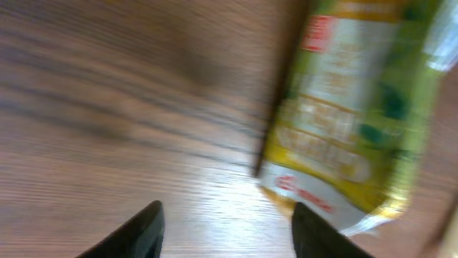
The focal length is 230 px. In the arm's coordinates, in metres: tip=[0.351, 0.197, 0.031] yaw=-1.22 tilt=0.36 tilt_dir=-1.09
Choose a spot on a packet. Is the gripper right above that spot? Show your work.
Packet: at (347, 132)
Spot straight below the gripper: (202, 165)
Offset right in the image ≈ 0.055 m
Offset up in the image ≈ 0.029 m
Image right, in the arm's axes = (cos(yaw), sin(yaw)) = (cos(-1.22), sin(-1.22)) = (0.344, -0.939)
Image up, in the arm's axes = (-sin(yaw), cos(yaw)) = (0.939, 0.344)
Move = offset right × image right + offset up × image up = 0.055 × (0.344, -0.939) + 0.029 × (0.939, 0.344) = (0.046, -0.042) m
Target = tip + move = (0.351, 0.197) + (0.046, -0.042) = (0.397, 0.155) m
Distance to move = √(0.046² + (-0.042)²) = 0.062 m
Lined up (within 0.02 m)? 0.062 ≥ 0.02, so no
